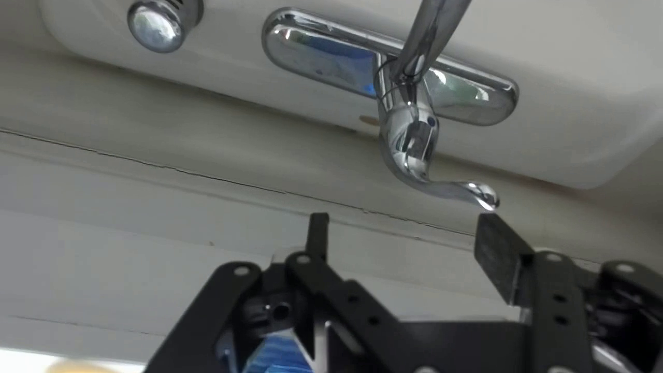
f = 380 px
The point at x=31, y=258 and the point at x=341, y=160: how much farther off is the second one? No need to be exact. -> 13 centimetres
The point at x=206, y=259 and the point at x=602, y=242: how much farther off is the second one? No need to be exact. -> 18 centimetres
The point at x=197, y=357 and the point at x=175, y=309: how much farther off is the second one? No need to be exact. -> 21 centimetres
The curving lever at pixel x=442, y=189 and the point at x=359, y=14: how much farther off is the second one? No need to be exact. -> 8 centimetres
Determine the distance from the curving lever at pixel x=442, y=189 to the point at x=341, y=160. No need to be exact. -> 18 centimetres
